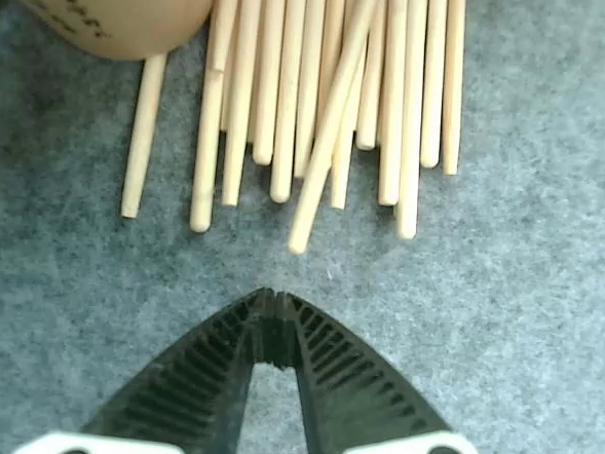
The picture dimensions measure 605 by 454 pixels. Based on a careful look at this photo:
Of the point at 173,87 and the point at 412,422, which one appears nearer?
the point at 412,422

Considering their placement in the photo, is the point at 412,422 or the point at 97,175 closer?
the point at 412,422

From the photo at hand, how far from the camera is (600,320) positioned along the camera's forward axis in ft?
0.47

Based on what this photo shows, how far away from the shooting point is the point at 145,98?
134 mm

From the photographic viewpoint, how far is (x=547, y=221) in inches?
5.73

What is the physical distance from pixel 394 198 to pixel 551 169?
54 millimetres

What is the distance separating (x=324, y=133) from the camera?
0.13 m

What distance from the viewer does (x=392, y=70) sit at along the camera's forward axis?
135mm

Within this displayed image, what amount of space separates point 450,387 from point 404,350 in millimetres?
18

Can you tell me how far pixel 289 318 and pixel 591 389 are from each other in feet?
0.33

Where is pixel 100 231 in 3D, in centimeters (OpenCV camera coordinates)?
(-5.8, 0.1, 13.4)

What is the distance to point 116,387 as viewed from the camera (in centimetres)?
13.2

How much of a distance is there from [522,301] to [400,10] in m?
0.10

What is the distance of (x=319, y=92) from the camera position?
13.7 centimetres

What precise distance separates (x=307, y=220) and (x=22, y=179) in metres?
0.08

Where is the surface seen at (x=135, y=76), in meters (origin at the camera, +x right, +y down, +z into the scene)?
(-0.050, -0.045, 0.138)

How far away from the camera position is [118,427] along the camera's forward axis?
0.266 feet

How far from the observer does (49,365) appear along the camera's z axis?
13.1 cm

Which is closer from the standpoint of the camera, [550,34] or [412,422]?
[412,422]

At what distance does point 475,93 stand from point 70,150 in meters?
0.12

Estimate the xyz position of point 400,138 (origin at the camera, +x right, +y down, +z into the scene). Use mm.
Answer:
(29, -26, 135)
